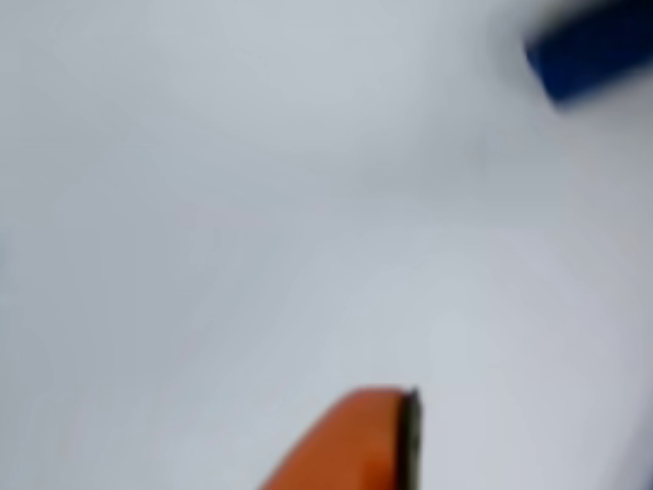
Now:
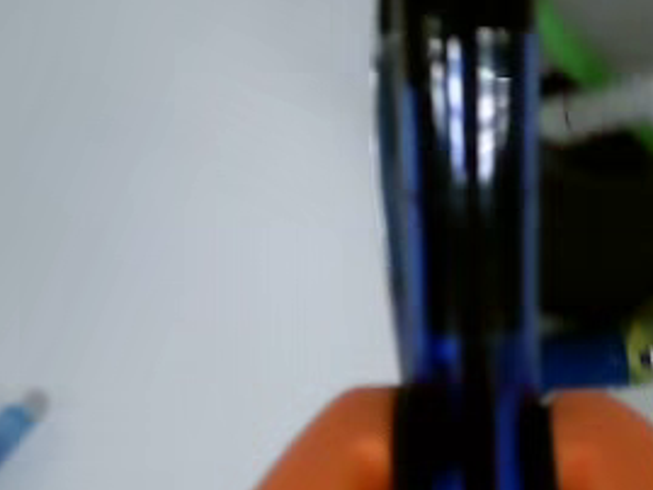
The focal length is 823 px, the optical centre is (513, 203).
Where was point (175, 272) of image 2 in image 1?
[78, 22]
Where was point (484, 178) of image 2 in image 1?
moved
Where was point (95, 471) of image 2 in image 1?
[41, 288]
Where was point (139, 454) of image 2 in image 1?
[88, 258]
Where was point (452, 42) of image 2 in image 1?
moved
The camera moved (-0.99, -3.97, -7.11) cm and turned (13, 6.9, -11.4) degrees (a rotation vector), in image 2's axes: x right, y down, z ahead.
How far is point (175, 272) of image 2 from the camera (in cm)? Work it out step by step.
Same point in image 1: (78, 22)
Lens distortion: small
Corrected for the turn = (78, 22) rotated by (-13, -6.9, 11.4) degrees = (-10, 110)
Shift in x = -10 - 175 = -185 px
Pixels from centre = -10 - 513 = -523 px
Depth = (focal length * move right - pixels from centre * move ahead) / shift = (823 * (-0.99) - (-523) * (-7.11)) / (-185) = (-814.77 - 3718.53) / (-185) = -4533.3 / (-185) = 24.5 cm
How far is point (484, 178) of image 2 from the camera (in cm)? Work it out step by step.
Same point in image 1: it moved, so can't triangulate
Depth: about 8.9 cm
